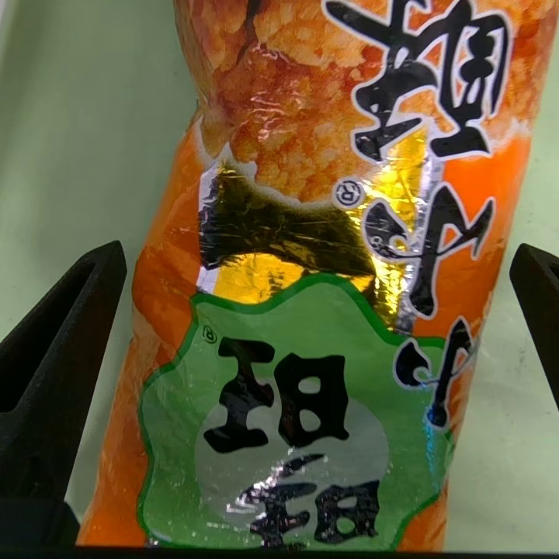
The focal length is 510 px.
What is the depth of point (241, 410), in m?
0.10
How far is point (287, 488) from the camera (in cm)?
9.8
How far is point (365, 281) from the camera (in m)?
0.09
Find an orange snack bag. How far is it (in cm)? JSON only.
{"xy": [315, 276], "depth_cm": 8.7}
